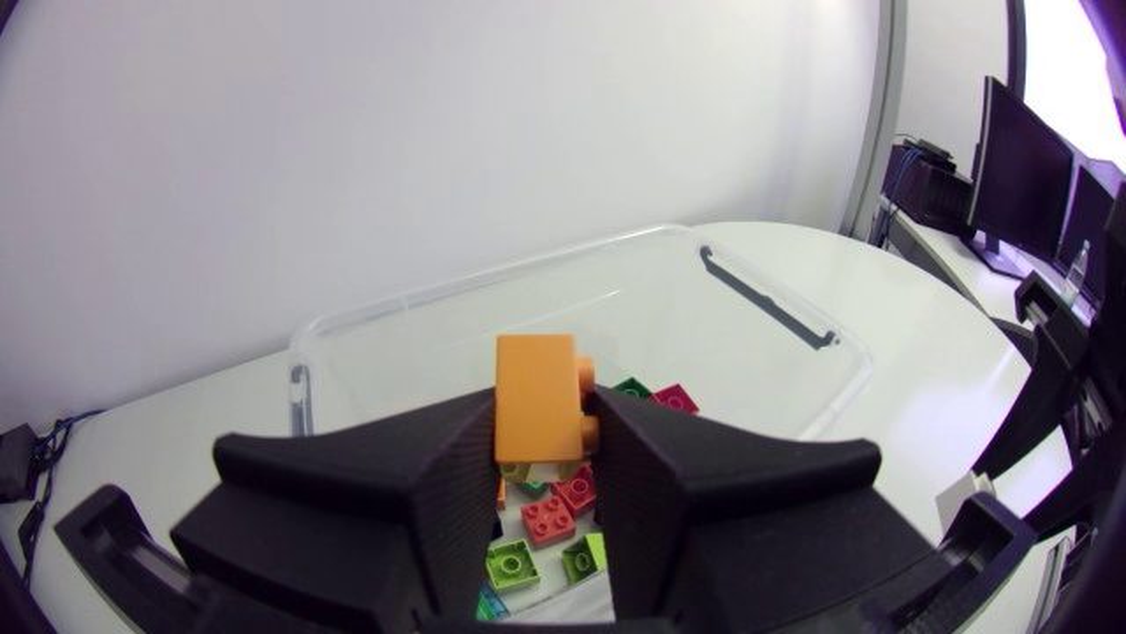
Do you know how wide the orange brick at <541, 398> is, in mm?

19 mm

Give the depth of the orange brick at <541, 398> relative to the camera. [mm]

Its depth is about 88 mm.

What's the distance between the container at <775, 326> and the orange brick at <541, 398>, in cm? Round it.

Somewhere around 21 cm.

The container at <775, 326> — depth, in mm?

Maybe 233 mm.

